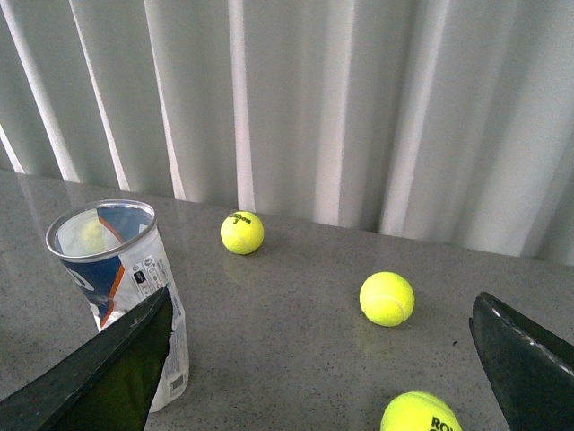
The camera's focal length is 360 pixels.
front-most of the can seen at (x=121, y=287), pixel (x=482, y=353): pixel (x=482, y=353)
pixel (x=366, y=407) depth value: 36.4 cm
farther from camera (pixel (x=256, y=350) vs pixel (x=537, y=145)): pixel (x=537, y=145)
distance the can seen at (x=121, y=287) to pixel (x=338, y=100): 42.2 cm
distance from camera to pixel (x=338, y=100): 54.8 cm
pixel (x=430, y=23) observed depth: 47.2 cm
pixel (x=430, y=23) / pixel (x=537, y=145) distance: 23.3 cm
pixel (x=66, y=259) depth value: 23.5 cm
